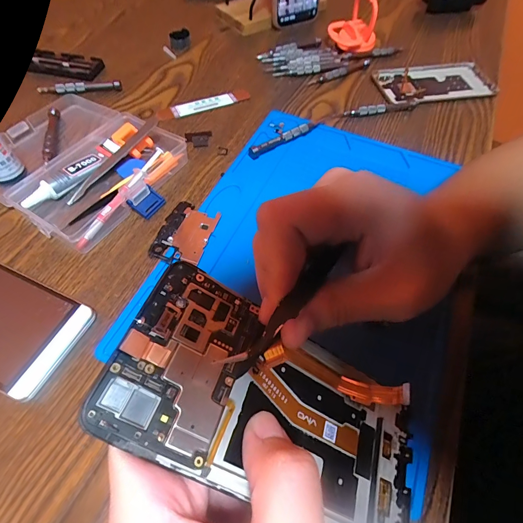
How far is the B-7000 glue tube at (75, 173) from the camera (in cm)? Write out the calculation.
Edges: (22, 207), (116, 144)
Real size parallel to the image plane ≈ 10.8 cm
Size in pixels = √((116 - 22)² + (207 - 144)²) = 113 px
Focal length ≈ 330 px
Depth = focal length × real size / size in pixels = 330 × 10.8 / 113 = 31.5 cm
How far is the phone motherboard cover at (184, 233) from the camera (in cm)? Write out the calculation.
Edges: (191, 203), (163, 260)
Real size parallel to the image plane ≈ 5.5 cm
Size in pixels = √((191 - 163)² + (260 - 203)²) = 64 px
Depth = focal length × real size / size in pixels = 330 × 5.5 / 64 = 28.4 cm
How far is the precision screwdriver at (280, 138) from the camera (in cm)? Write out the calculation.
Edges: (249, 156), (319, 123)
Real size parallel to the image plane ≈ 8.4 cm
Size in pixels = √((319 - 249)² + (156 - 123)²) = 77 px
Depth = focal length × real size / size in pixels = 330 × 8.4 / 77 = 36.0 cm
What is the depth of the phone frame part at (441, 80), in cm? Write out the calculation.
Edges: (378, 90), (490, 81)
Real size parallel to the image plane ≈ 14.6 cm
Size in pixels = √((490 - 378)² + (90 - 81)²) = 112 px
Depth = focal length × real size / size in pixels = 330 × 14.6 / 112 = 43.0 cm
